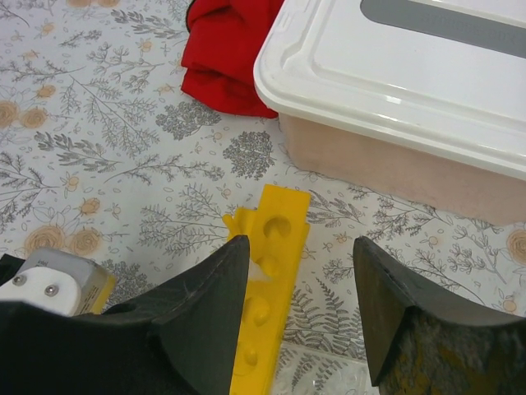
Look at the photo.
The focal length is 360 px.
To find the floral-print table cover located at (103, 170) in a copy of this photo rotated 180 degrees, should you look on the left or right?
Right
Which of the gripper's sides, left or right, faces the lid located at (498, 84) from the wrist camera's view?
Right
